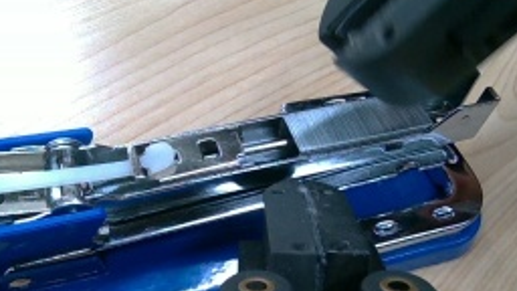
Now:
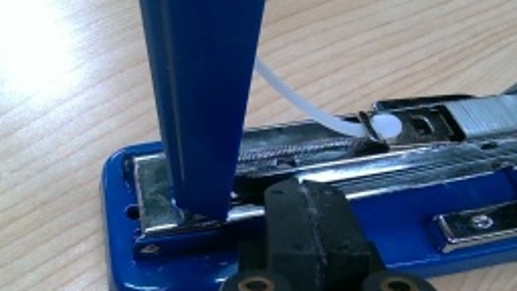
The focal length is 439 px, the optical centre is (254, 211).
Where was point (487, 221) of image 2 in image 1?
[392, 226]
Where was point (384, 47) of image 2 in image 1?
[312, 43]
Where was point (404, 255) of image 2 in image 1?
hidden
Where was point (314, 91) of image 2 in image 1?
[231, 95]
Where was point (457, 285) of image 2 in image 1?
out of view
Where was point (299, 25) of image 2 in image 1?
[223, 26]
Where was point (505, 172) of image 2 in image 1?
[420, 171]
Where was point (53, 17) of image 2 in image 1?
out of view
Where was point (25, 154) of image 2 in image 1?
out of view
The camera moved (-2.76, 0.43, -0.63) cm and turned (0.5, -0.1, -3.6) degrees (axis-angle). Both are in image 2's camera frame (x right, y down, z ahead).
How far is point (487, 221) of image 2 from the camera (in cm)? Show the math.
Match in image 1: (392, 226)
Lens distortion: small
Without the rotation = (392, 226) rotated by (-0.5, 0.1, 3.6) degrees = (392, 239)
Disparity in x = 392 - 487 = -95 px
Pixels from centre = 392 - 254 = 138 px
Depth = (focal length * move right - pixels from centre * move ahead) / disparity = (439 * (-2.76) - 138 * (-0.63)) / (-95) = (-1211.64 - (-86.94)) / (-95) = -1124.7 / (-95) = 11.8 cm
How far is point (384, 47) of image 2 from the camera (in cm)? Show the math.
Match in image 1: (312, 43)
Lens distortion: small
Without the rotation = (312, 43) rotated by (-0.5, 0.1, 3.6) degrees = (323, 51)
Disparity in x = 323 - 384 = -61 px
Pixels from centre = 323 - 254 = 69 px
Depth = (focal length * move right - pixels from centre * move ahead) / disparity = (439 * (-2.76) - 69 * (-0.63)) / (-61) = (-1211.64 - (-43.47)) / (-61) = -1168.17 / (-61) = 19.2 cm
